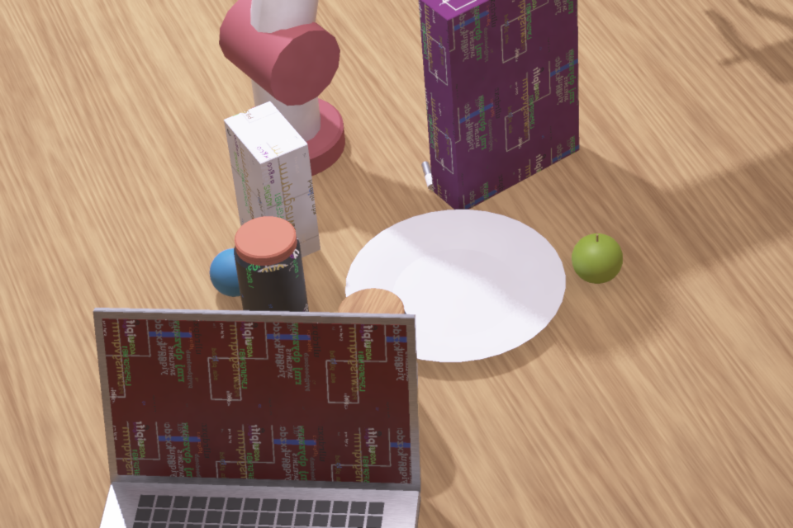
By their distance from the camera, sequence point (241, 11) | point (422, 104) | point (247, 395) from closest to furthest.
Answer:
point (247, 395)
point (241, 11)
point (422, 104)

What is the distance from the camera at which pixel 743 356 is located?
94.30 inches

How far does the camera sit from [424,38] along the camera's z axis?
246.7 cm

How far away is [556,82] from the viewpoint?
8.441 feet

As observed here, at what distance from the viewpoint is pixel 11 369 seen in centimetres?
245.9

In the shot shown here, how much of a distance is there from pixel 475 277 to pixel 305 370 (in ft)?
1.177

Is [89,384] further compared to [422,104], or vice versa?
[422,104]

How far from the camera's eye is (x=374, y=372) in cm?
221.3

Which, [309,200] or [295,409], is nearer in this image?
[295,409]

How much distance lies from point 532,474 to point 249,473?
30.2 cm

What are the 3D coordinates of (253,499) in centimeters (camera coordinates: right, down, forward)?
(-15.2, 25.1, 227.3)

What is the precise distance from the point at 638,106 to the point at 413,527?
74.6 centimetres

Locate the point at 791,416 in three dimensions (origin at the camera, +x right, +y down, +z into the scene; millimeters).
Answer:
(430, 166, 2326)

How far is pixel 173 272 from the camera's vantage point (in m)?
2.559

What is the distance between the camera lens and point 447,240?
255.7 centimetres

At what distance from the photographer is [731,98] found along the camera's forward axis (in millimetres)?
2727

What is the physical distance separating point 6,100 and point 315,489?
2.729 feet
